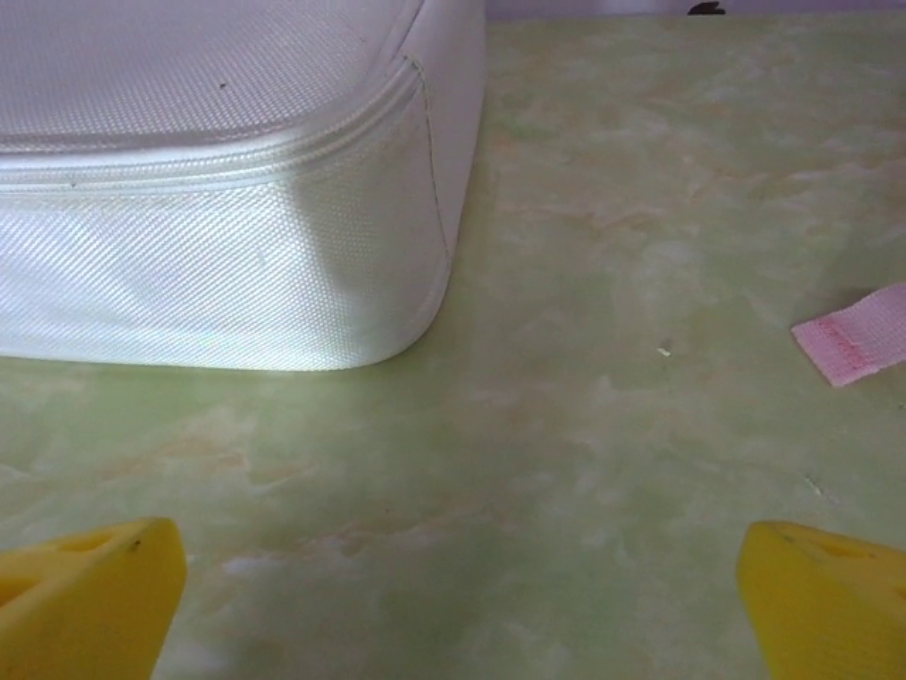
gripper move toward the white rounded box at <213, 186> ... 6.1 cm left, 3.9 cm up and 6.7 cm forward
